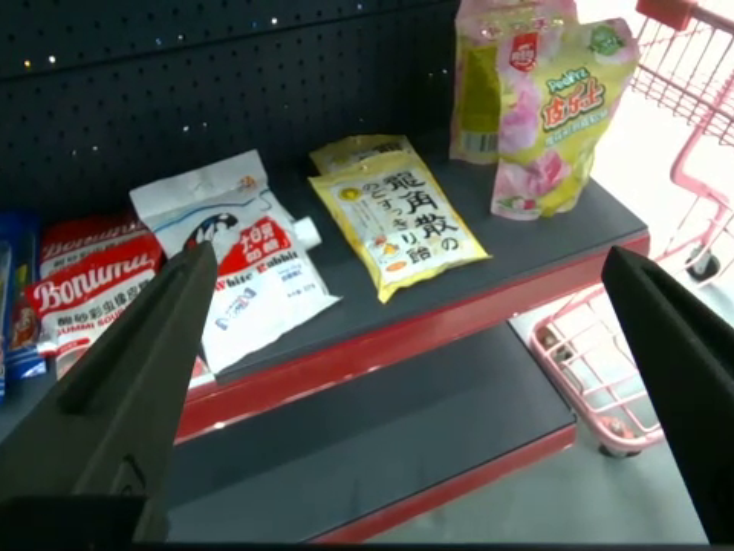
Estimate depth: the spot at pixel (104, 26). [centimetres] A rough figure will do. 48 centimetres or so.
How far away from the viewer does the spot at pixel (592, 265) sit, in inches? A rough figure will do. It's 22 inches away.
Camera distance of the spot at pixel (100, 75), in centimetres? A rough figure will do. Maybe 51 centimetres.
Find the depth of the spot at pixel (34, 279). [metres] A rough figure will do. About 0.52 metres from the camera.
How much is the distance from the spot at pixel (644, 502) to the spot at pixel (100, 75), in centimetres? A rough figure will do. I'd say 103 centimetres.
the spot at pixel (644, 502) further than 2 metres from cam no
